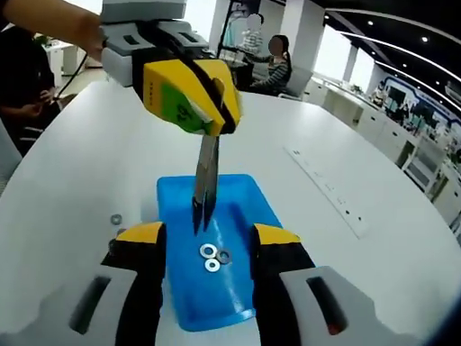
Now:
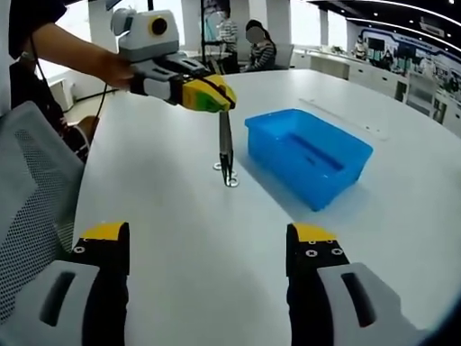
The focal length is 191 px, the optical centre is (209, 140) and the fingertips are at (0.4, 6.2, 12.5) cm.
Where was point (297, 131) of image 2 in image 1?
[241, 203]
